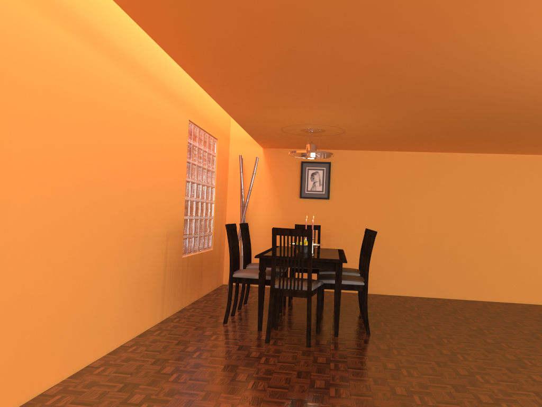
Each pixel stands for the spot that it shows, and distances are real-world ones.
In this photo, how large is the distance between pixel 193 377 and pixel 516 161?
15.1 feet

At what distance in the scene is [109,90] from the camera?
2.75 m

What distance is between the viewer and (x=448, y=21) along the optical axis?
1.94 m

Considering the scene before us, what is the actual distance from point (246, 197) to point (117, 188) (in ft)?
9.89

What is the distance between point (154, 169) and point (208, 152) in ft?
4.98

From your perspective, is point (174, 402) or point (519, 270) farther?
point (519, 270)

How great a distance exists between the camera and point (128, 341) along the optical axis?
3.15 metres

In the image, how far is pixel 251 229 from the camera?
19.1ft

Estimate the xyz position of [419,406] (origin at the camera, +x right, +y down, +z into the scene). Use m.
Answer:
(0.72, 0.97, 2.26)

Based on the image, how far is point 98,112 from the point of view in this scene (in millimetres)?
2636

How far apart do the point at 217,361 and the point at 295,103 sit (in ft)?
6.14

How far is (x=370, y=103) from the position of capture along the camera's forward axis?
3364 millimetres

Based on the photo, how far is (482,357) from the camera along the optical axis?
10.2 feet

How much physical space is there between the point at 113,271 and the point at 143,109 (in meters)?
1.12

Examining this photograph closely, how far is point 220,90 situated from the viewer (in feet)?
10.4

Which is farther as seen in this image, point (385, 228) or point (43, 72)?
point (385, 228)

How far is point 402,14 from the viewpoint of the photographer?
1889 mm

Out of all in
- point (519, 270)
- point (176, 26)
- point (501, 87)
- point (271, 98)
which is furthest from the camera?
point (519, 270)

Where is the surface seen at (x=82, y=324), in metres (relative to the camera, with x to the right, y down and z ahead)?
(-1.03, 0.66, 2.55)

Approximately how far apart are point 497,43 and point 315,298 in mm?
3529

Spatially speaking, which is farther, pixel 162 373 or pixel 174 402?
pixel 162 373

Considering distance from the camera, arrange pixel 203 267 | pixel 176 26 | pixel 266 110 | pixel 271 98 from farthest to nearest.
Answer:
pixel 203 267 → pixel 266 110 → pixel 271 98 → pixel 176 26

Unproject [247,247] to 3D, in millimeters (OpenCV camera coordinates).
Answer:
(-227, 426, 4529)
